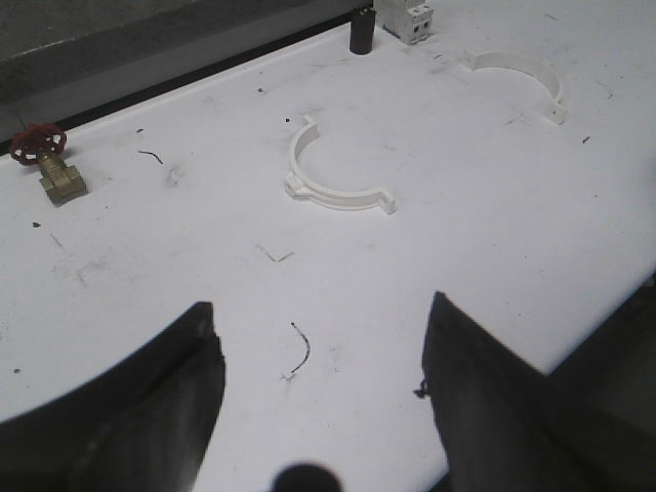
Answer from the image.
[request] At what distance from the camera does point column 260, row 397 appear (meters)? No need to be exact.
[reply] 0.37 meters
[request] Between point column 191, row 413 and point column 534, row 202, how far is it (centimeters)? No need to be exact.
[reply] 47 centimeters
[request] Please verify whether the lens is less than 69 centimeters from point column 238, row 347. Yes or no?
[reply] Yes
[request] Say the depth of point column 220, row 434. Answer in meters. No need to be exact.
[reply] 0.35 meters
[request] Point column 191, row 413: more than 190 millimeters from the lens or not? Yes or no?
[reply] No
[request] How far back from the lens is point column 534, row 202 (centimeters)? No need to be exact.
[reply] 50 centimeters
